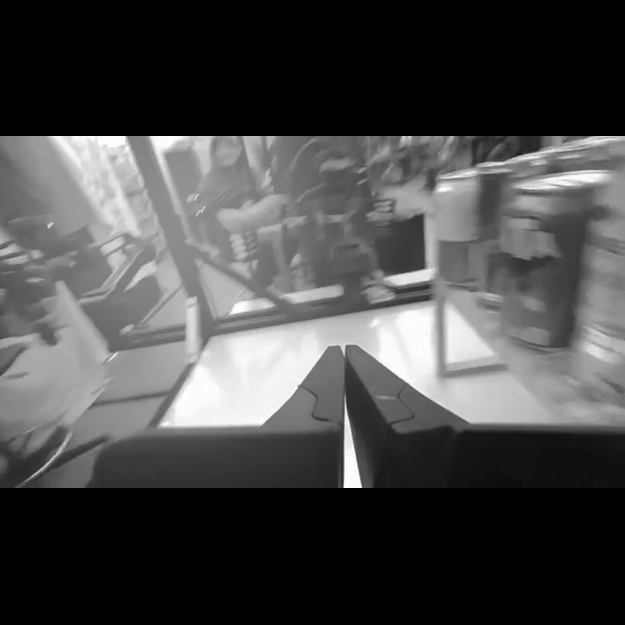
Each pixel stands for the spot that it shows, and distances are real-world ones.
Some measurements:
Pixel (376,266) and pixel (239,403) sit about 39.2 cm from each other.
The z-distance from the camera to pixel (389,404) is 6.7 cm.
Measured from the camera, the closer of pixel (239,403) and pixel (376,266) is pixel (239,403).
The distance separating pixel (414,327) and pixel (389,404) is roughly 60.6 cm.
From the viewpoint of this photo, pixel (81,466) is 156.4 cm away.
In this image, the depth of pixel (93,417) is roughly 194.0 cm.
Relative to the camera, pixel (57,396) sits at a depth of 194.3 cm.
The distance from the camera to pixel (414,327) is 64.1 cm.
